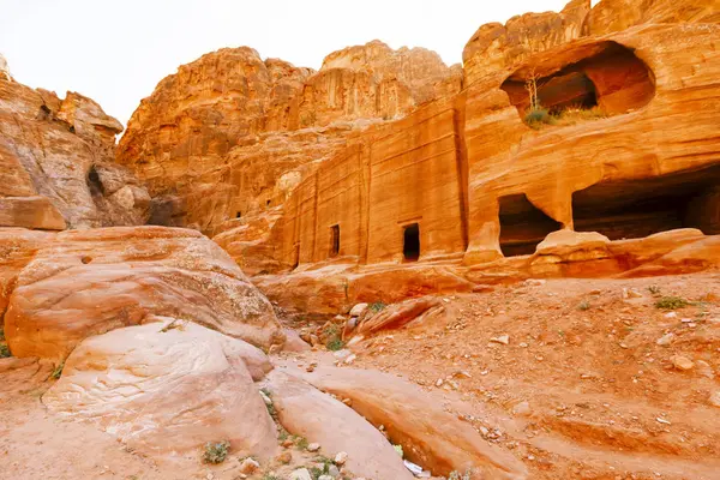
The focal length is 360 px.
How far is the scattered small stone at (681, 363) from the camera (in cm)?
438.7
